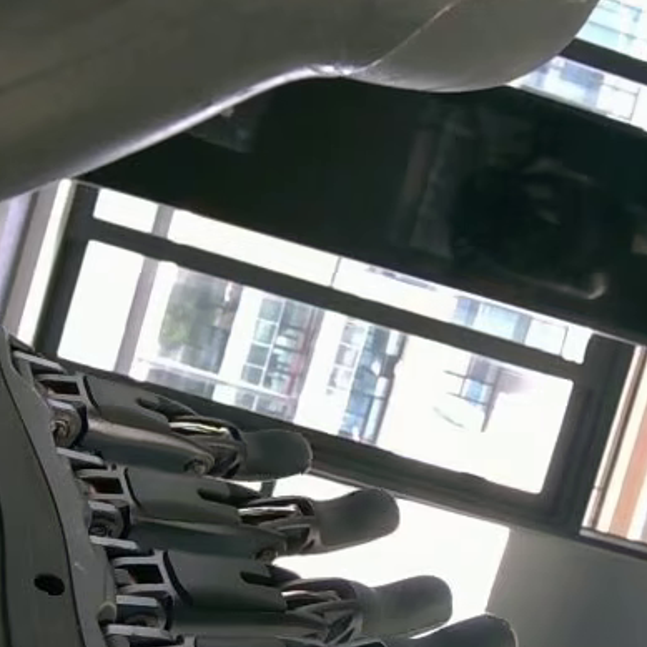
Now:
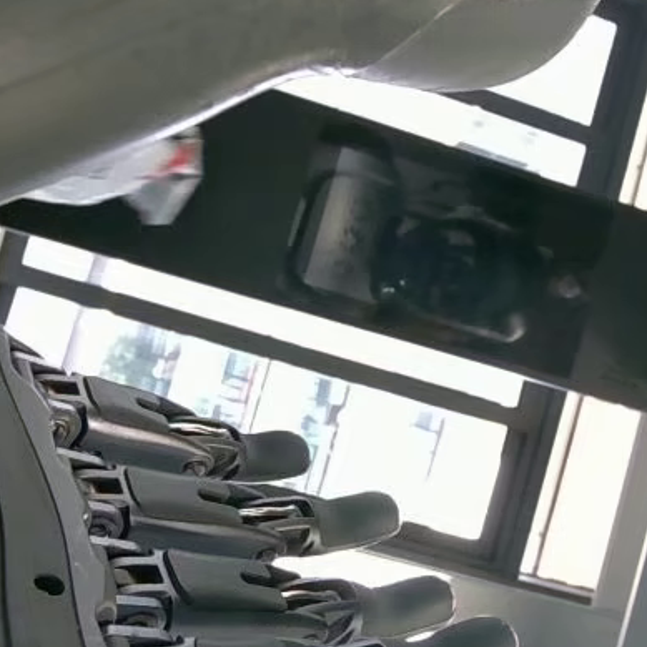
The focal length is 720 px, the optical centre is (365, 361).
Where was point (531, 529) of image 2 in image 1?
[593, 485]
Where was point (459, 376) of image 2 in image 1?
[523, 330]
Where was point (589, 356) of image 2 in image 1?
out of view
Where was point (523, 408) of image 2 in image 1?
[589, 364]
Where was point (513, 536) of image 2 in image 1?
[574, 492]
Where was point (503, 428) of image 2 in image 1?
[567, 383]
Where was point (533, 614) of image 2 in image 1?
[591, 570]
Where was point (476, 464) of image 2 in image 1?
[538, 420]
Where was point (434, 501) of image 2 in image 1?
[492, 455]
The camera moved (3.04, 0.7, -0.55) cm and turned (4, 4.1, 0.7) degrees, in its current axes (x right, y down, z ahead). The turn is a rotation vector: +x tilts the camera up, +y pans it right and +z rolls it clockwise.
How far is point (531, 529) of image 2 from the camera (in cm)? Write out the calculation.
Same point in image 1: (593, 485)
Lens distortion: small
Corrected for the turn = (593, 485) rotated by (-4, -4.1, -0.7) degrees = (542, 532)
Shift in x = 542 - 531 = 11 px
Pixels from centre = 542 - 365 = 177 px
Depth = (focal length * move right - pixels from centre * move ahead) / shift = (720 * 3.04 - 177 * (-0.55)) / 11 = (2188.8 - (-97.35)) / 11 = 2286.15 / 11 = 207.8 cm
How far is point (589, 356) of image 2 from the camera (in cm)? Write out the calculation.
Same point in image 1: out of view, so can't triangulate
Depth by eye ≈ 46.8 cm
